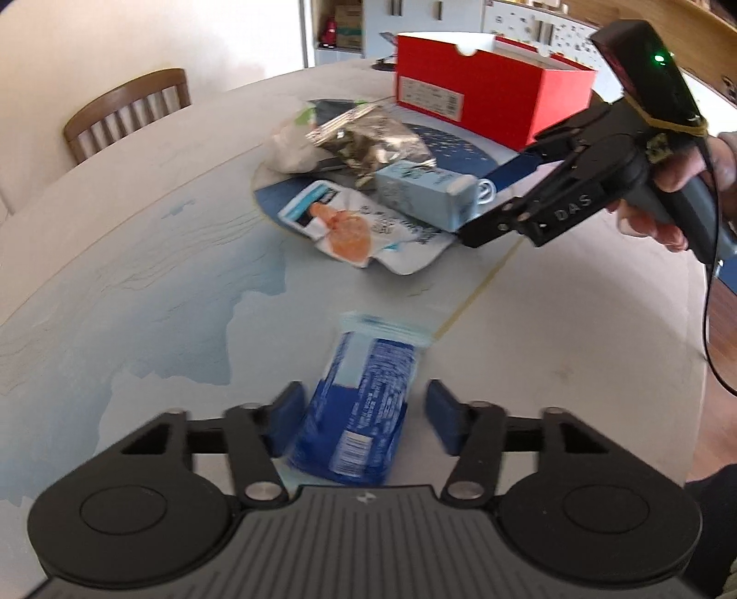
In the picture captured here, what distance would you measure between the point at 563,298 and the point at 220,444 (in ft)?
0.72

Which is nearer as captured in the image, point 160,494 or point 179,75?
point 160,494

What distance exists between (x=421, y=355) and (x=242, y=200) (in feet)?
0.68

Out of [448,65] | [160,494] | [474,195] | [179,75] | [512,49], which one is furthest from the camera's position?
[179,75]

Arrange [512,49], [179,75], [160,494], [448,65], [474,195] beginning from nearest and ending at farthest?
[160,494]
[474,195]
[448,65]
[512,49]
[179,75]

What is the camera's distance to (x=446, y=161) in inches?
12.57

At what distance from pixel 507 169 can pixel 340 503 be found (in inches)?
10.99

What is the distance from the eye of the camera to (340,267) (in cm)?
22.5

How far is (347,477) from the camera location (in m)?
0.13

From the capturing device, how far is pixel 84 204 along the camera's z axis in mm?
305

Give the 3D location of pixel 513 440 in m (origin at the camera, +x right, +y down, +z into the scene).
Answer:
(0.042, 0.038, 0.086)

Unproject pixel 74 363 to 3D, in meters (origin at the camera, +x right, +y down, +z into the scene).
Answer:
(-0.203, 0.040, 0.175)

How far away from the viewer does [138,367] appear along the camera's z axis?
176 millimetres

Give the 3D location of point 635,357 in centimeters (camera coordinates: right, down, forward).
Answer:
(18.2, 3.4, 17.7)

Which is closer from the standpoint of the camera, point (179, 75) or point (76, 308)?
point (76, 308)

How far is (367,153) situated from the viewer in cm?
26.1

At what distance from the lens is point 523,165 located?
0.813ft

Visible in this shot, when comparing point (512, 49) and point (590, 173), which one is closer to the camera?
point (590, 173)

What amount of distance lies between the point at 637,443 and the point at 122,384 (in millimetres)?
310

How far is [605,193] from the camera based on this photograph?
13.6 cm

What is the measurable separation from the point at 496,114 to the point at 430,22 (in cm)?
220.2

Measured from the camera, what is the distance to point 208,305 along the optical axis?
8.11 inches

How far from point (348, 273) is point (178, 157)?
300mm
